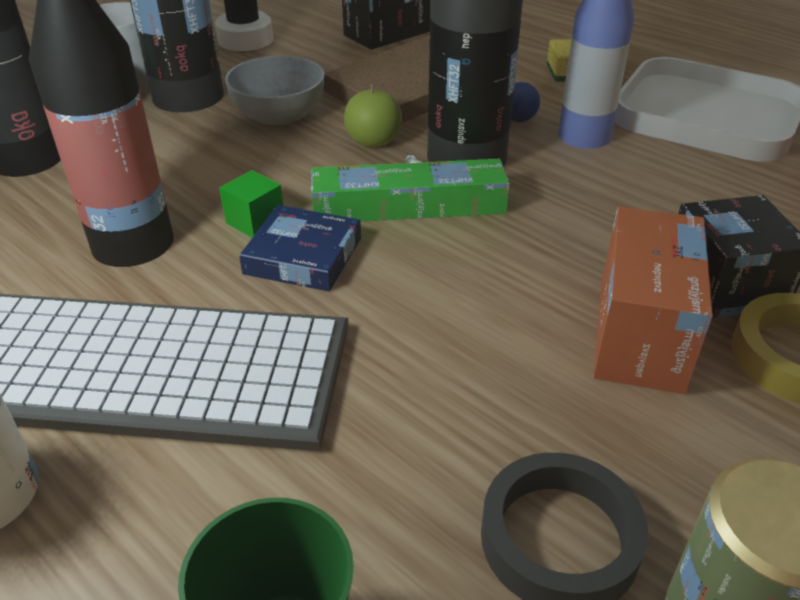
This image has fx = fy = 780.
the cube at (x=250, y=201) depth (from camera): 71.3 centimetres
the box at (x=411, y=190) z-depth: 74.1 centimetres
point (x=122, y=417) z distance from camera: 55.1 centimetres
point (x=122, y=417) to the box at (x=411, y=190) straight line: 33.9 centimetres
